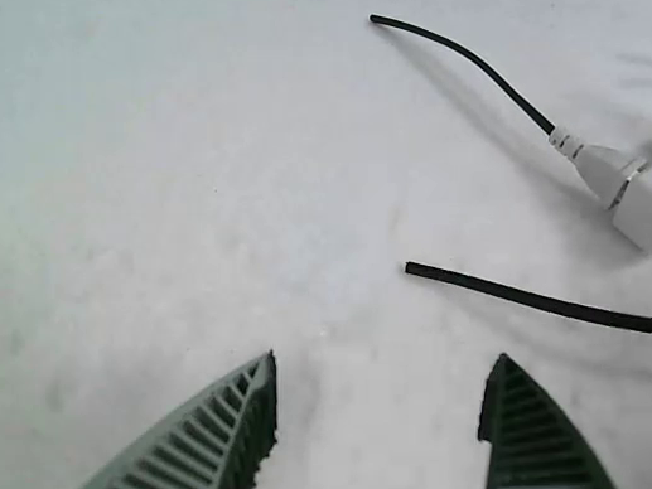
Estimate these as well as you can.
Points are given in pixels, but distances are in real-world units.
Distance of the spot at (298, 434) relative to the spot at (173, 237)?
9.7 cm.

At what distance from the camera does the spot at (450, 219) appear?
23.7 cm.

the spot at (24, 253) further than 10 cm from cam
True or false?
True.

